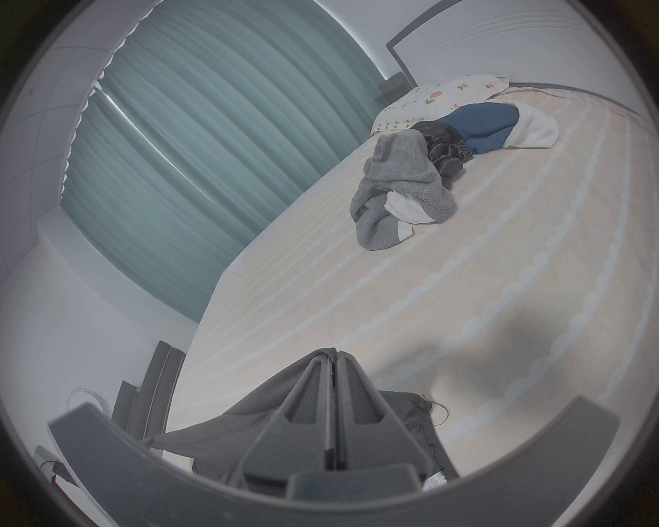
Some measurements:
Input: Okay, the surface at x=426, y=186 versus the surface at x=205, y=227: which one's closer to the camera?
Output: That's the surface at x=426, y=186.
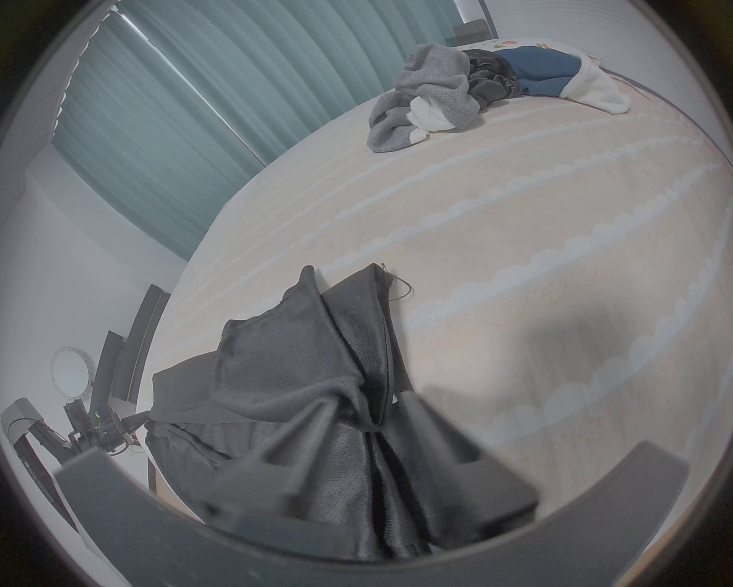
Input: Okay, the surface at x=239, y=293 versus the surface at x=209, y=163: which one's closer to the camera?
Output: That's the surface at x=239, y=293.
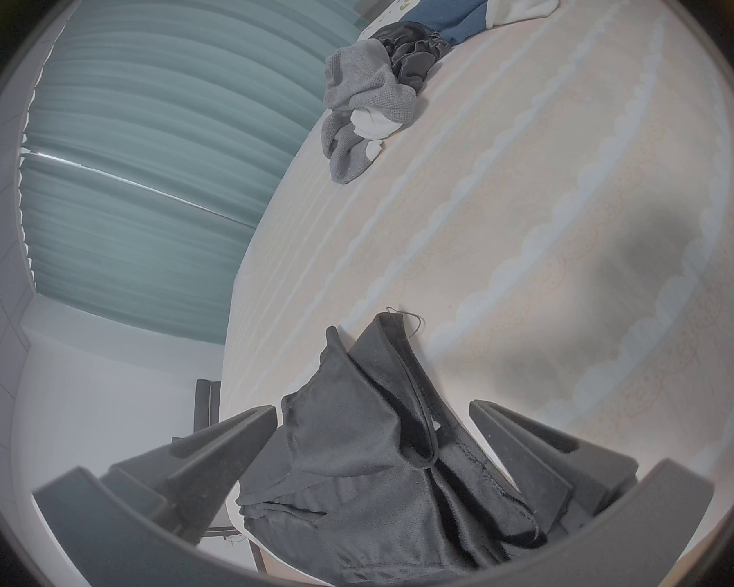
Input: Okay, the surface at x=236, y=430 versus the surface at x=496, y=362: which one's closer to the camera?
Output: That's the surface at x=236, y=430.
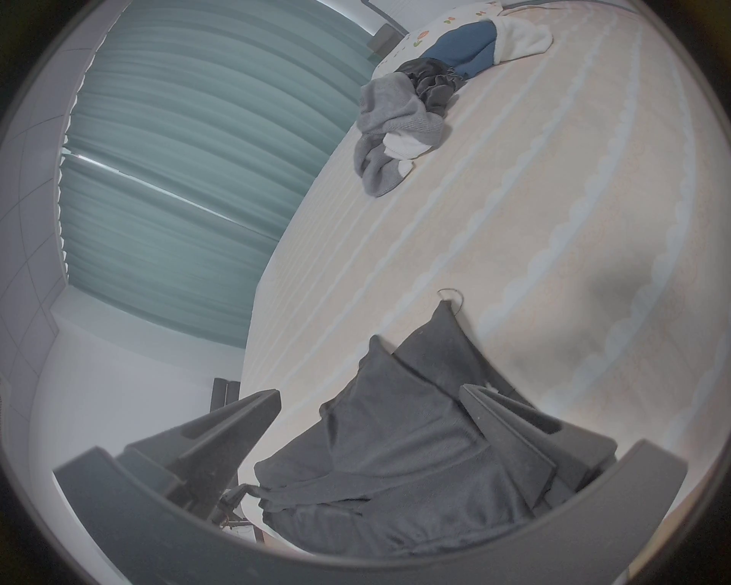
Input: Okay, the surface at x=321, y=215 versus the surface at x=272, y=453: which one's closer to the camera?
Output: That's the surface at x=272, y=453.
